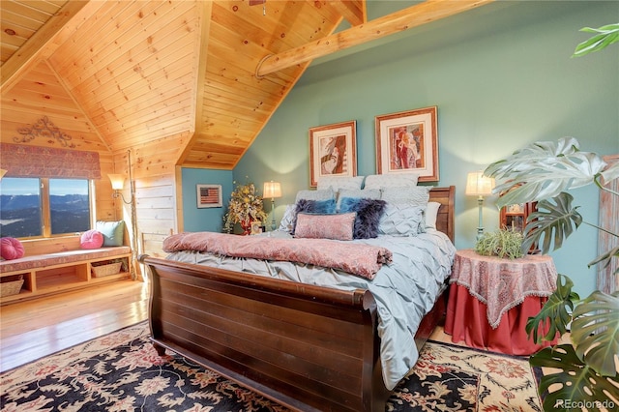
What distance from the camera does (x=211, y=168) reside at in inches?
182

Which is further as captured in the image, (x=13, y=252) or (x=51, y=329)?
(x=13, y=252)

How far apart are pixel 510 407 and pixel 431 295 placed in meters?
0.67

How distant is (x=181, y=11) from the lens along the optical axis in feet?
9.41

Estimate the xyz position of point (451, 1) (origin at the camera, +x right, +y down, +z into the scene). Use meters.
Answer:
(1.16, -1.67, 2.49)

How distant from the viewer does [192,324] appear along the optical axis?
6.83ft

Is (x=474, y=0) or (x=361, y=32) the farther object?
(x=361, y=32)

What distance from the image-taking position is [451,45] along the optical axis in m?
3.12

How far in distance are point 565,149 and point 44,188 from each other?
575cm

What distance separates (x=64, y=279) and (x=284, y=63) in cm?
423

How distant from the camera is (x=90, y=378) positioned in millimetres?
2055

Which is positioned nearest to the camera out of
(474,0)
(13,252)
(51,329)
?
(474,0)

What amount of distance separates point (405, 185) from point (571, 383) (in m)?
2.34

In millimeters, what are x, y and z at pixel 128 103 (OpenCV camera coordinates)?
(-2408, -1367, 4055)

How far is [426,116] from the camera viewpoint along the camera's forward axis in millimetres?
3252

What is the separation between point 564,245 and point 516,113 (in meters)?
1.26

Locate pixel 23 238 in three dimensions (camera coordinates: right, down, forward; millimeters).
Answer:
(-3915, 444, 4184)

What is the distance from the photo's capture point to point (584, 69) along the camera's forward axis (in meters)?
2.58

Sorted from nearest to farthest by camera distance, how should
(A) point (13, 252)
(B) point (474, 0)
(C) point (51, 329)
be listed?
(B) point (474, 0)
(C) point (51, 329)
(A) point (13, 252)

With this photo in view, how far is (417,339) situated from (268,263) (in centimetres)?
105

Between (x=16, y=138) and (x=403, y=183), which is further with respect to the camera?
(x=16, y=138)

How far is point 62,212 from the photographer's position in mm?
4562

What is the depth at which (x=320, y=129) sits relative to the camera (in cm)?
397
